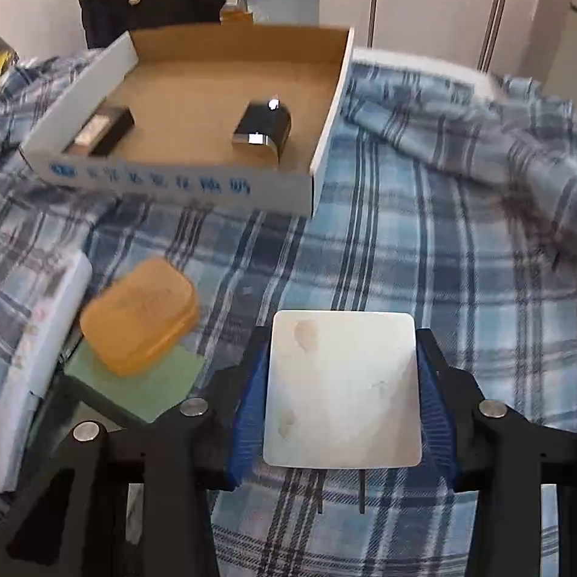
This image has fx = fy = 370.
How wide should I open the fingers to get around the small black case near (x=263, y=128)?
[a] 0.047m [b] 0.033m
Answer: b
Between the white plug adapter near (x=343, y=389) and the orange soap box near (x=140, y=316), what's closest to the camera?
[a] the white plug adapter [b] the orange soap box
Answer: a
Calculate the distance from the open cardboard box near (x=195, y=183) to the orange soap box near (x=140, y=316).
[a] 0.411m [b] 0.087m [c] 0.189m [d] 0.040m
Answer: b
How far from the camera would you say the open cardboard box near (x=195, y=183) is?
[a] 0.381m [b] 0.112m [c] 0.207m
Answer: c
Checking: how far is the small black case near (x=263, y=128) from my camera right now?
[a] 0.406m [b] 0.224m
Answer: b
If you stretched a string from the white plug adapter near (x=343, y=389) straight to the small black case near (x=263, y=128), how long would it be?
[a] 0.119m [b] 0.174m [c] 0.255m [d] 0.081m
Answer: b
